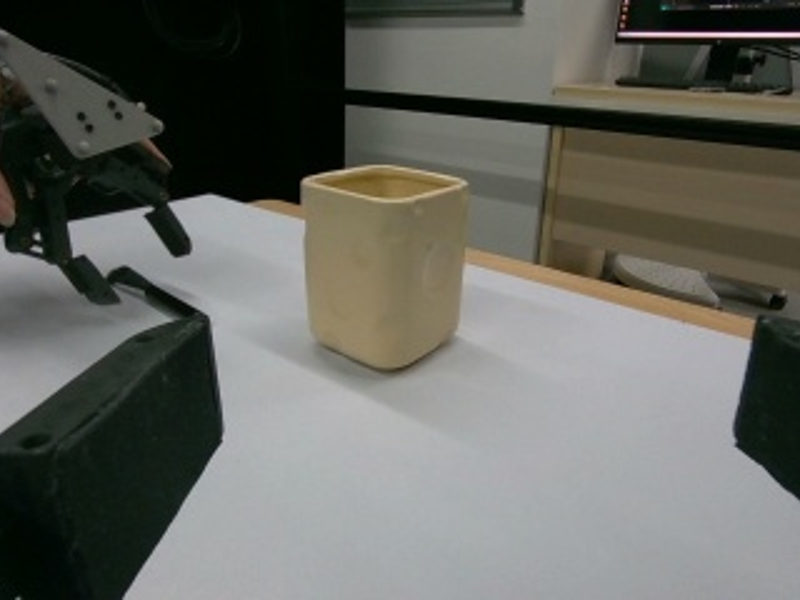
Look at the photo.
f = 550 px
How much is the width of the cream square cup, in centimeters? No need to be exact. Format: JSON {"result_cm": 10}
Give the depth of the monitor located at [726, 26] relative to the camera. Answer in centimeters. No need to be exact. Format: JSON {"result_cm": 150}
